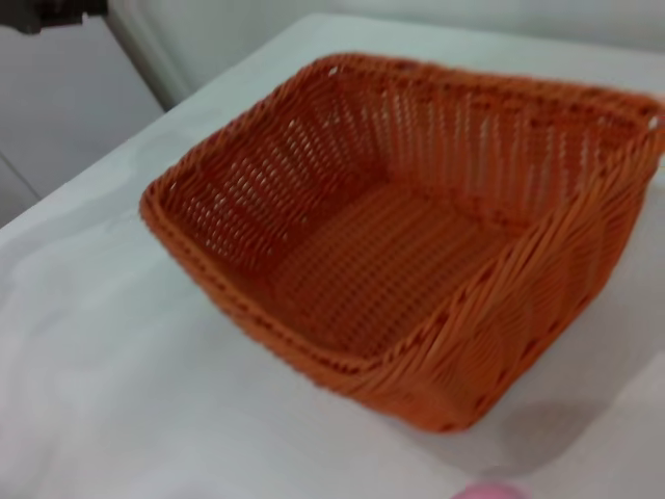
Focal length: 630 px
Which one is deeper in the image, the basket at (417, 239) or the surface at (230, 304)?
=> the basket at (417, 239)
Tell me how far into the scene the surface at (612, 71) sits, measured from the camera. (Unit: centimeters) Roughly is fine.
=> 48 cm
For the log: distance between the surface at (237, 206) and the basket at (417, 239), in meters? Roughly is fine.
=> 0.14 m
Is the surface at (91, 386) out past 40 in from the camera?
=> no
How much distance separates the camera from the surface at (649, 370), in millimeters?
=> 298 mm
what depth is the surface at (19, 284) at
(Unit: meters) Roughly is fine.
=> 0.64 m
